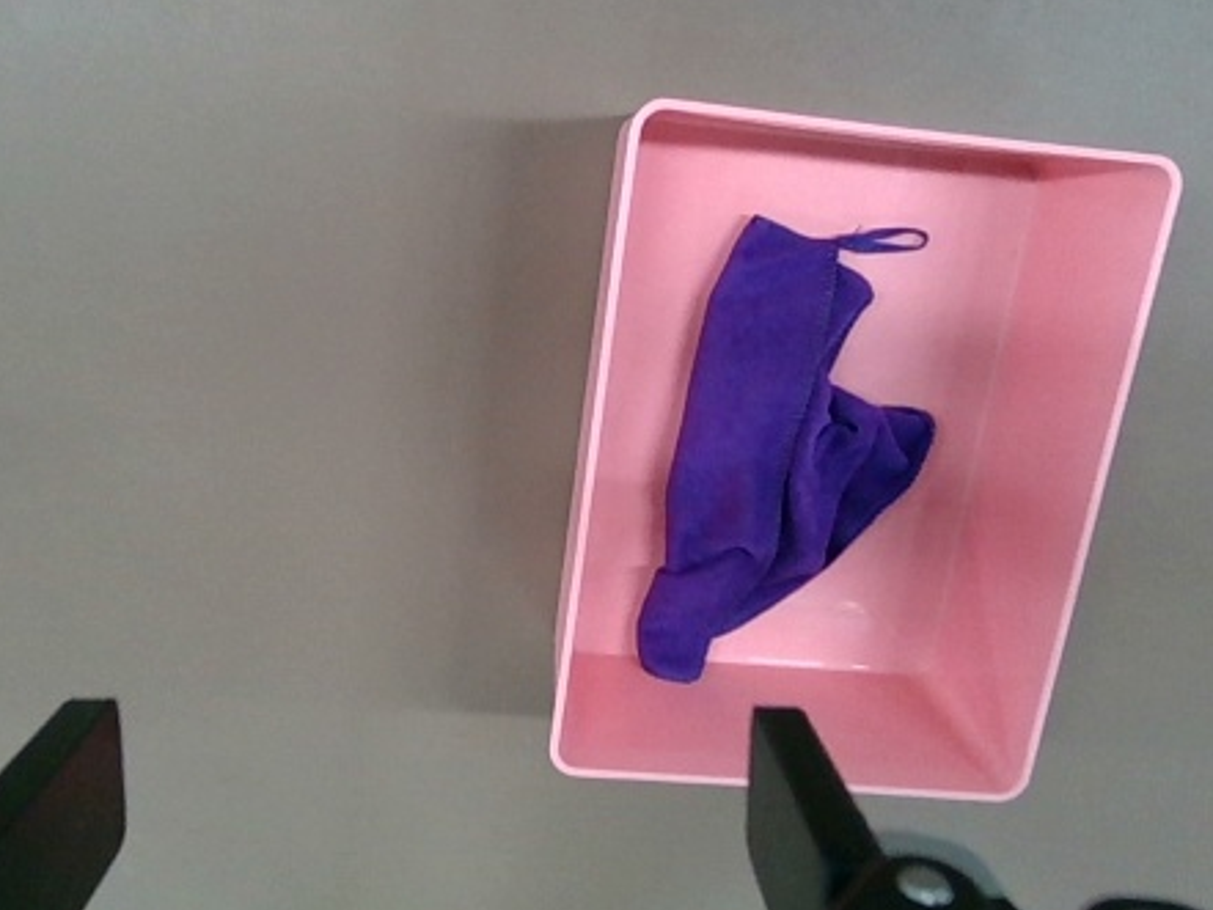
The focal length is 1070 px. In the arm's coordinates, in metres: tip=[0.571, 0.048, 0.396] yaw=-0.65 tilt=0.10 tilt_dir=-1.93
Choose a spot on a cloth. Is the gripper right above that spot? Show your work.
Cloth: pixel (760, 463)
Where the gripper would land: (466, 293)
Error right in the image ≈ 0.154 m
Error up in the image ≈ -0.092 m
Image right, in the arm's axes = (cos(yaw), sin(yaw)) = (cos(-0.65), sin(-0.65)) = (0.796, -0.605)
Image up, in the arm's axes = (-sin(yaw), cos(yaw)) = (0.605, 0.796)
Move = error right · image right + error up · image up = 0.154 · (0.796, -0.605) + (-0.092) · (0.605, 0.796) = (0.067, -0.166) m
Goal = tip + move = (0.571, 0.048) + (0.067, -0.166) = (0.638, -0.118) m
Distance to move = √(0.067² + (-0.166)²) = 0.179 m
Lined up (within 0.02 m)? 0.179 ≥ 0.02, so no
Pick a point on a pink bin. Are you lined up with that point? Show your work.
Pink bin: pixel (1060, 507)
Where the gripper would land: (466, 293)
Error right in the image ≈ 0.283 m
Error up in the image ≈ -0.095 m
Image right, in the arm's axes = (cos(yaw), sin(yaw)) = (cos(-0.65), sin(-0.65)) = (0.796, -0.605)
Image up, in the arm's axes = (-sin(yaw), cos(yaw)) = (0.605, 0.796)
Move = error right · image right + error up · image up = 0.283 · (0.796, -0.605) + (-0.095) · (0.605, 0.796) = (0.168, -0.247) m
Goal = tip + move = (0.571, 0.048) + (0.168, -0.247) = (0.739, -0.199) m
Distance to move = √(0.168² + (-0.247)²) = 0.299 m
Lined up (within 0.02 m)? 0.299 ≥ 0.02, so no
